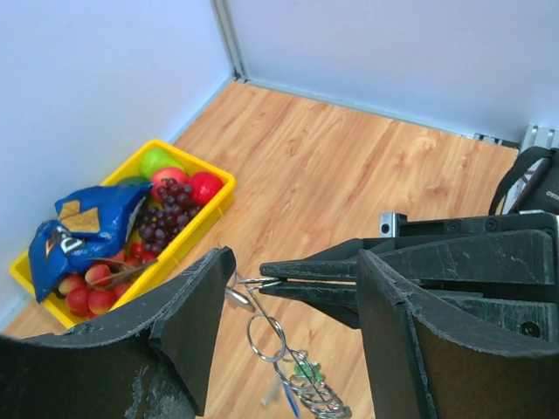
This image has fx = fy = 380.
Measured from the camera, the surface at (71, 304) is 61.9 centimeters away.
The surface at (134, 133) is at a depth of 83.0 centimeters.
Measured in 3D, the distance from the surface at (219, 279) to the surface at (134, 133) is 77.8 centimeters.
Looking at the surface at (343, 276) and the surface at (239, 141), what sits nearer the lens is the surface at (343, 276).
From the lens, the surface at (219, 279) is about 13.4 centimeters away.
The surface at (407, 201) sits 69.8 centimeters from the camera.
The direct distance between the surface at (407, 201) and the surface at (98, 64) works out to 62.8 centimeters.
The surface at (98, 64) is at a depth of 70.9 centimeters.
